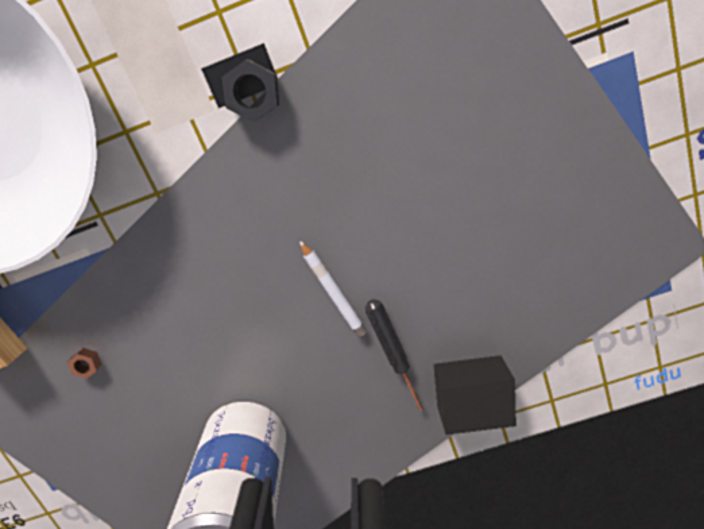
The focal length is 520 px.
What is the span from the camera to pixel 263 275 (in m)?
0.385

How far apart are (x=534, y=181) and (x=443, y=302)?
0.357 feet

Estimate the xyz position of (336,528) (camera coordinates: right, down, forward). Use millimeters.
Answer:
(-49, 824, 1628)

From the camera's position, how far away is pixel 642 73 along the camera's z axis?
0.344 m

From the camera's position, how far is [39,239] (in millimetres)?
337

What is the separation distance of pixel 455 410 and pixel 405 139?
20.0cm

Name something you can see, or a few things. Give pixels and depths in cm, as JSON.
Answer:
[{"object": "pen", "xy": [333, 290], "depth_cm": 38.1}, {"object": "can", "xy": [215, 487], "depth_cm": 32.9}, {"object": "block", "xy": [475, 394], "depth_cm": 38.3}, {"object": "nut", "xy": [233, 95], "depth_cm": 32.7}, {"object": "screwdriver", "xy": [390, 342], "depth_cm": 39.1}]

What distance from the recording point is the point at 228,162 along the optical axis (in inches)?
14.01

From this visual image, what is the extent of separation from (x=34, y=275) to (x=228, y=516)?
22.5 centimetres

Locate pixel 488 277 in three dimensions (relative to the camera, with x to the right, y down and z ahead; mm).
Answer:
(102, 10, 389)

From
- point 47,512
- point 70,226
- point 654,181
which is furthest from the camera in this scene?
point 47,512

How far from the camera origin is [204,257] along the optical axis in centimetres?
37.8

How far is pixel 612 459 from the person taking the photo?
156.2 cm

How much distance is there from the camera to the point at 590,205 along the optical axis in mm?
373

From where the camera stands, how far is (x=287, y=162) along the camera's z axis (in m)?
0.357

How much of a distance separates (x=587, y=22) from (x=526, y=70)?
46 millimetres

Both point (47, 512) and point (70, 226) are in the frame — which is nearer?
point (70, 226)
